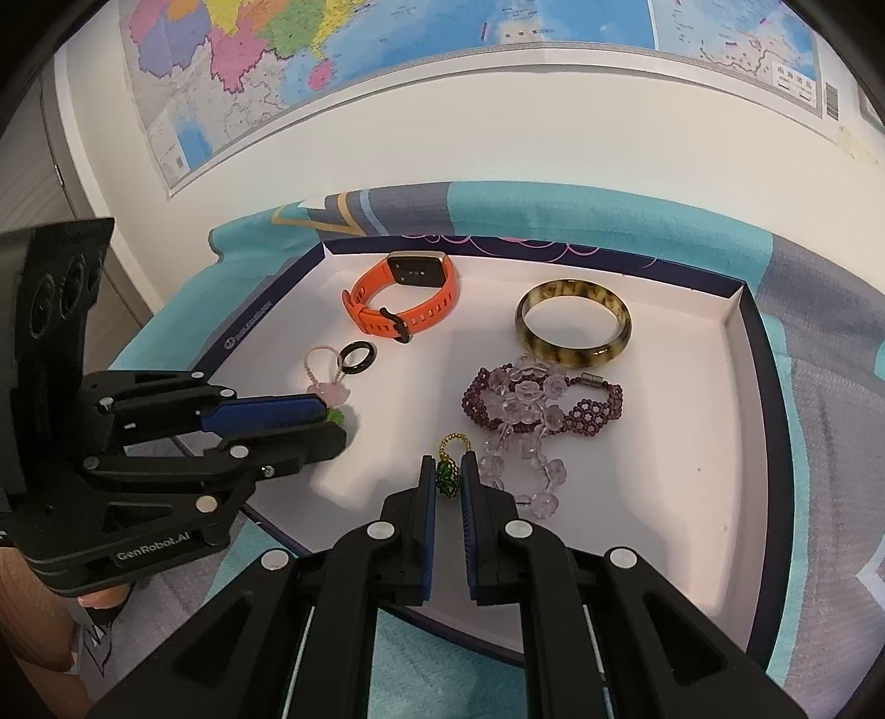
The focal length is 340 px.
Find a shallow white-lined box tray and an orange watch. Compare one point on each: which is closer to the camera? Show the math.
Shallow white-lined box tray: at (671, 483), depth ≈ 10.7 cm
Orange watch: at (413, 268), depth ≈ 20.6 cm
Comparison: 10.7 < 20.6
Answer: shallow white-lined box tray
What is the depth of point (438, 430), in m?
0.145
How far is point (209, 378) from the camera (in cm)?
18.0
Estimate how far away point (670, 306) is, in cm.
15.7
